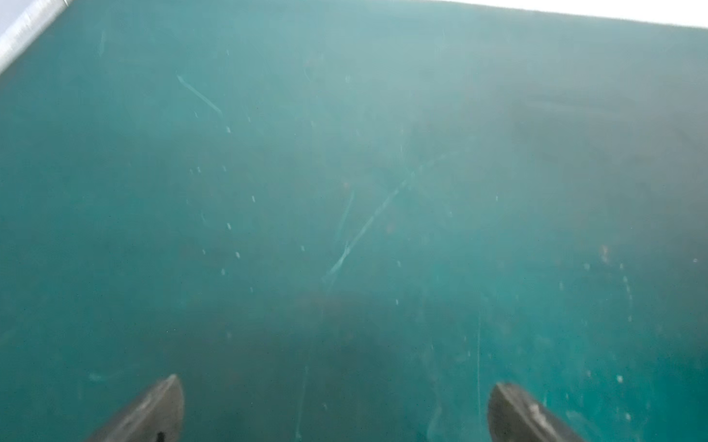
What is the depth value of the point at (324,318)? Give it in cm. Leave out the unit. 15.4
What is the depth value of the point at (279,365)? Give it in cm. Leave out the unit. 14.0
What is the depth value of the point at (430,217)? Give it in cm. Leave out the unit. 19.5
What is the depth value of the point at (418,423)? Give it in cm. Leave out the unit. 13.7
